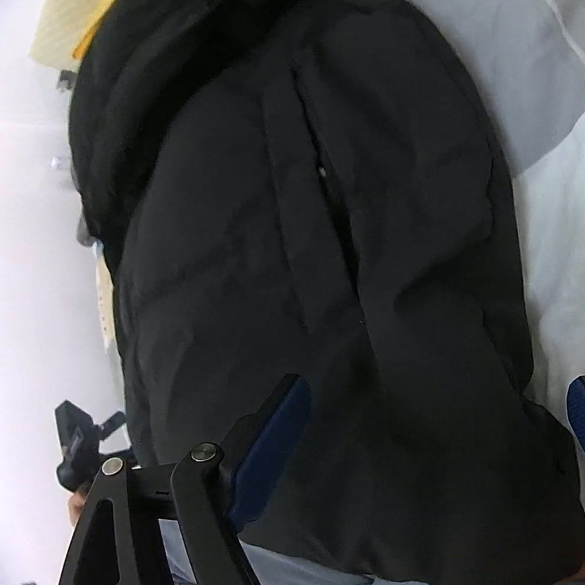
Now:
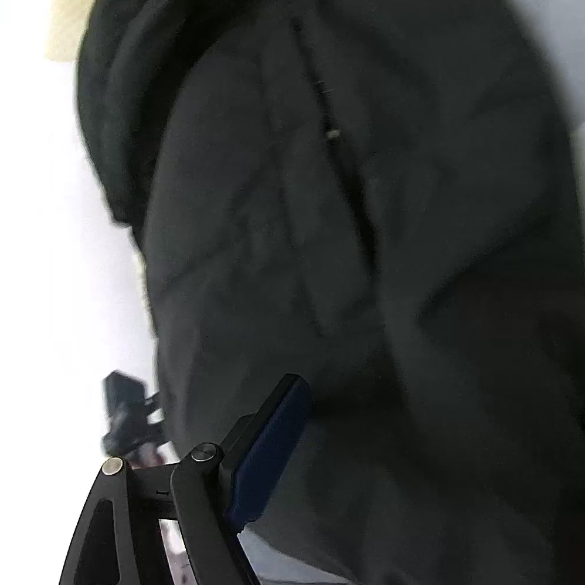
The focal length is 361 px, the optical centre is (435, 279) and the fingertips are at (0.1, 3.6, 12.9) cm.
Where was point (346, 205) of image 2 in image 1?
[333, 230]
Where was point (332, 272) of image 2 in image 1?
[323, 286]
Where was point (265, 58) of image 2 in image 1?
[266, 100]
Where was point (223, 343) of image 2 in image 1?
[213, 345]
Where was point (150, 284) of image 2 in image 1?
[128, 296]
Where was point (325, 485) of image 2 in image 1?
[310, 474]
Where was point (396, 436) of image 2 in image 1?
[379, 425]
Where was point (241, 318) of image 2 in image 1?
[234, 324]
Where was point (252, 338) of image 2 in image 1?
[245, 342]
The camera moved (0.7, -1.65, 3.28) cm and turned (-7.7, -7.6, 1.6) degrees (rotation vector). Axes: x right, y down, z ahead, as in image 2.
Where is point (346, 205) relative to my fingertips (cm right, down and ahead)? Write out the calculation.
Match in image 1: (333, 230)
Lens distortion: small
Corrected for the turn = (333, 230) rotated by (7.7, 7.6, -1.6) degrees = (379, 184)
Disparity in x = 379 - 346 = 33 px
Pixels from centre = 379 - 435 = -56 px
Depth = (focal length * move right - pixels from centre * move ahead) / disparity = (361 * 0.7 - (-56) * 3.28) / 33 = (252.7 - (-183.68)) / 33 = 436.38 / 33 = 13.2 cm
Right of the camera ≈ -3.4 cm
Down from the camera ≈ -2.8 cm
Offset = (right, down, depth) - fingertips = (-3.4, -2.8, 13.2) - (0.1, 3.6, 12.9) = (-3.5, -6.4, 0.3) cm
Is that point where the fingertips would close? no
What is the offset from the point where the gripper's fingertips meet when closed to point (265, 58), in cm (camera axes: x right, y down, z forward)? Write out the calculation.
Match in image 1: (266, 100)
Lens distortion: too large to triangulate
Depth ≈ 15.6 cm
Right of the camera ≈ -9.4 cm
Down from the camera ≈ -12.3 cm
Offset = (right, down, depth) - fingertips = (-9.4, -12.3, 15.6) - (0.1, 3.6, 12.9) = (-9.5, -15.9, 2.7) cm
Is that point where the fingertips would close? no
